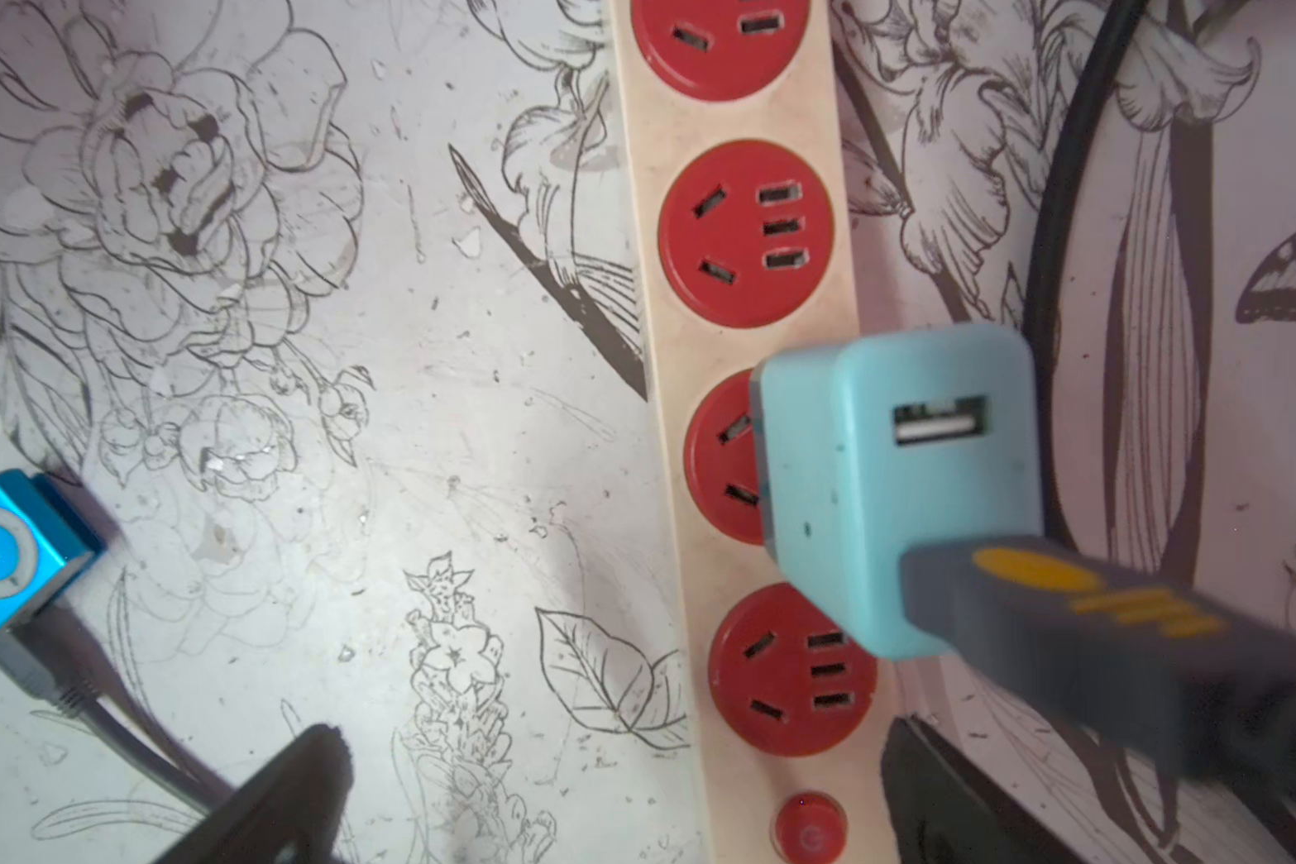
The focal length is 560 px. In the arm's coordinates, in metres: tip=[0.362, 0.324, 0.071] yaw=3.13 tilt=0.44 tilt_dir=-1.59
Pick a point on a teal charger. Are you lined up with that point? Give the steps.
Teal charger: at (894, 420)
Where the gripper would land: (615, 631)
Gap right in the image ≈ 0.034 m
Gap up in the image ≈ 0.053 m
Image right, in the arm's axes = (cos(yaw), sin(yaw)) = (cos(3.13), sin(3.13)) = (-1.000, 0.012)
Image up, in the arm's axes = (-sin(yaw), cos(yaw)) = (-0.012, -1.000)
Move = gap right · image right + gap up · image up = 0.034 · (-1.000, 0.012) + 0.053 · (-0.012, -1.000) = (-0.035, -0.053) m
New position = tip + move = (0.362, 0.324) + (-0.035, -0.053) = (0.327, 0.271) m
Length of the move = √((-0.035)² + (-0.053)²) = 0.064 m
Lined up (within 0.02 m)? 0.064 ≥ 0.02, so no
